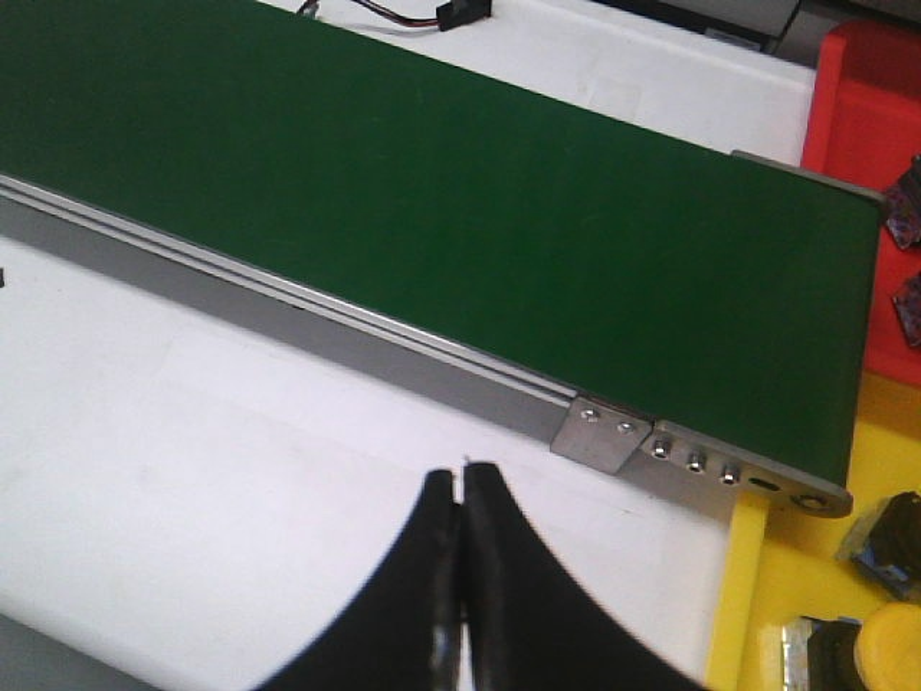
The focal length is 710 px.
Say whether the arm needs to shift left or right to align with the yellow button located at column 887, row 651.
right
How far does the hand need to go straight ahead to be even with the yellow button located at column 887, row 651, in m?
0.09 m
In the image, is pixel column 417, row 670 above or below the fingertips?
below
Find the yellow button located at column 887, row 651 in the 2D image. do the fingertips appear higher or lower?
higher
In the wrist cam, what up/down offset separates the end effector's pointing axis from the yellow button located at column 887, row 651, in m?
0.12 m down
